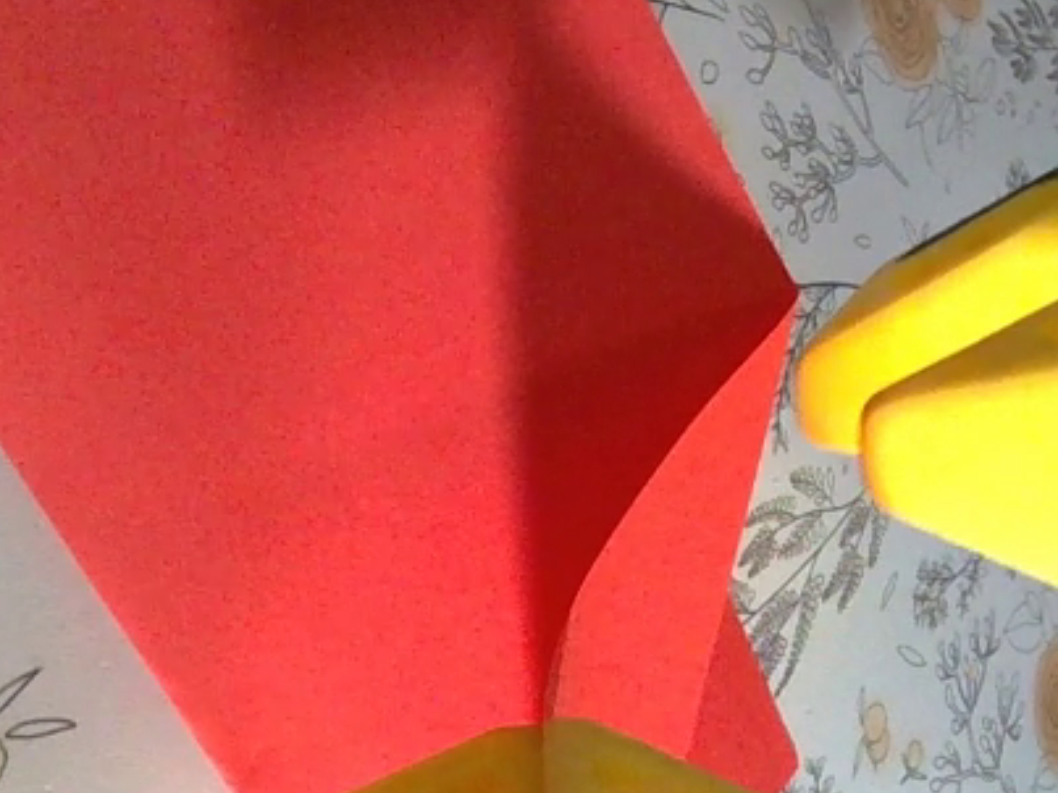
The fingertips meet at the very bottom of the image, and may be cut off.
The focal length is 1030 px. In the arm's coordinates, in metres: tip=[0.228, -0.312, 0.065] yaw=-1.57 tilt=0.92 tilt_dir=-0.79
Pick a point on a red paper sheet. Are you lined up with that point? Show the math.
Red paper sheet: at (250, 111)
Going straight down, the gripper lands at: (283, 719)
Error right in the picture ≈ -0.010 m
Error up in the picture ≈ 0.076 m
Picture right, in the arm's axes = (cos(yaw), sin(yaw)) = (cos(-1.57), sin(-1.57)) = (0.001, -1.000)
Picture up, in the arm's axes = (-sin(yaw), cos(yaw)) = (1.000, 0.001)
Move = error right × picture right + error up × picture up = -0.010 × (0.001, -1.000) + 0.076 × (1.000, 0.001) = (0.076, 0.010) m
Goal = tip + move = (0.228, -0.312) + (0.076, 0.010) = (0.304, -0.302) m
Distance to move = √(0.076² + 0.010²) = 0.077 m
Lined up (within 0.02 m)? 0.077 ≥ 0.02, so no
